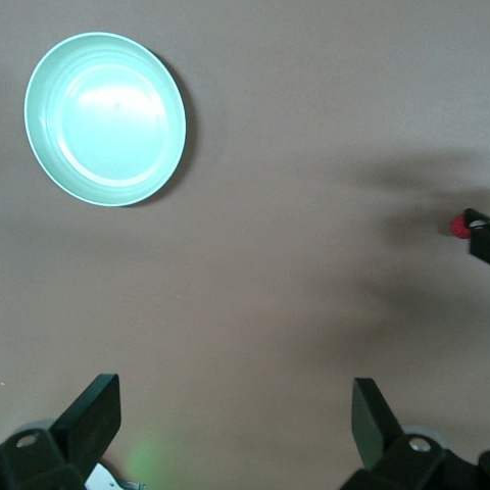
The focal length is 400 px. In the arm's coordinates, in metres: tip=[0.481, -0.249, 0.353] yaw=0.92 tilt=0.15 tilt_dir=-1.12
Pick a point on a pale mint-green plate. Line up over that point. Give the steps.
Pale mint-green plate: at (105, 116)
Going straight down, the gripper lands at: (271, 236)
Offset right in the image ≈ -0.201 m
Offset up in the image ≈ 0.154 m
Image right, in the arm's axes = (cos(yaw), sin(yaw)) = (cos(0.92), sin(0.92)) = (0.606, 0.796)
Image up, in the arm's axes = (-sin(yaw), cos(yaw)) = (-0.796, 0.606)
Move = offset right * image right + offset up * image up = -0.201 * (0.606, 0.796) + 0.154 * (-0.796, 0.606) = (-0.244, -0.067) m
Goal = tip + move = (0.481, -0.249) + (-0.244, -0.067) = (0.237, -0.316) m
Length of the move = sqrt((-0.244)^2 + (-0.067)^2) = 0.253 m
Lined up already (within 0.02 m)? 0.253 >= 0.02, so no
